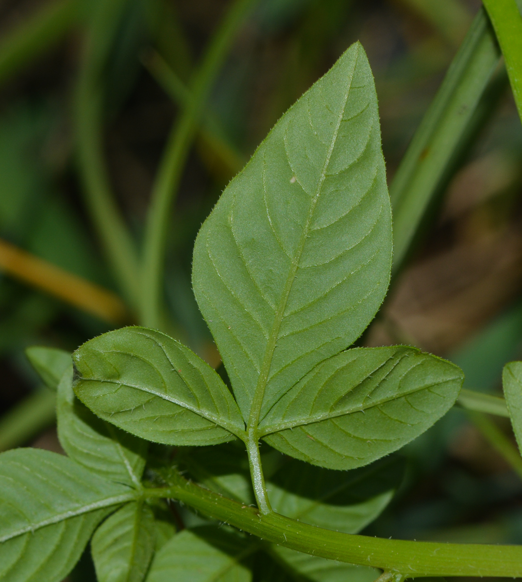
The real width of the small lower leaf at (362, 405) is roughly 9 millimetres.
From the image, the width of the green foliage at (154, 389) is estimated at 8 millimetres.
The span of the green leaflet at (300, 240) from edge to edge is 14 millimetres.
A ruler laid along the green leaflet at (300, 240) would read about 30 millimetres.
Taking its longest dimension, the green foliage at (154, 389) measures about 14 millimetres.
